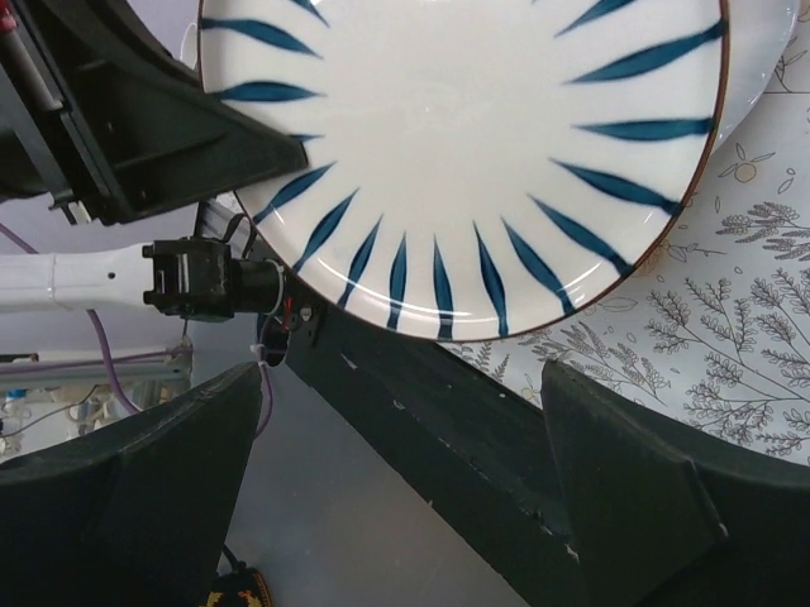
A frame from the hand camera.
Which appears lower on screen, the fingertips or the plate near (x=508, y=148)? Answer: The fingertips.
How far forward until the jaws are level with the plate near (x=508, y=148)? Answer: About 4 inches.
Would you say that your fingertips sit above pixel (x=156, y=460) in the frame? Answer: Yes.
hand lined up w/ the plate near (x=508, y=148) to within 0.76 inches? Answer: No.
